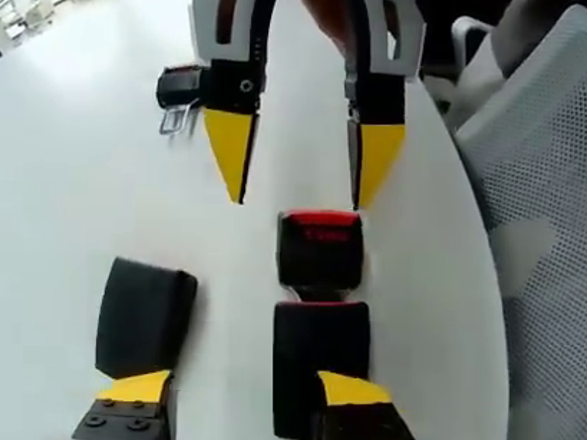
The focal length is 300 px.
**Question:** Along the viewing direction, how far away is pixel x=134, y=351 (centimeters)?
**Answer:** 13.9 cm

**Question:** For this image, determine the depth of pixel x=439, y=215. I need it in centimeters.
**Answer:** 20.9 cm

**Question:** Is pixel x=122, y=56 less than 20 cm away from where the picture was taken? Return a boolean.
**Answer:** false

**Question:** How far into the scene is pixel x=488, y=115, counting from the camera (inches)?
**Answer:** 8.1 in

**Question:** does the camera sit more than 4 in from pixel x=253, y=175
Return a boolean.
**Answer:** true

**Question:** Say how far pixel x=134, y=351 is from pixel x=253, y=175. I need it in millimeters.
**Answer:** 144 mm

